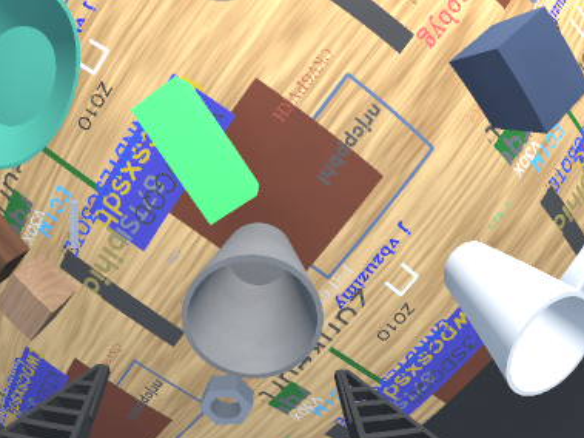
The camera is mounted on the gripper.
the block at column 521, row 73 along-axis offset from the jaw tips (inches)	2.9
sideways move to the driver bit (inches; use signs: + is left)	4.5
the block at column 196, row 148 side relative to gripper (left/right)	left
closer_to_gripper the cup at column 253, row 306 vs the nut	cup
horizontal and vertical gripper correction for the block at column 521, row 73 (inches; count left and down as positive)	[-6.4, -5.0]
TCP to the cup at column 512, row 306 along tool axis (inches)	0.9
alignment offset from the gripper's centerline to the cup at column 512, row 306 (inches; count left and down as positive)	[-5.9, -0.4]
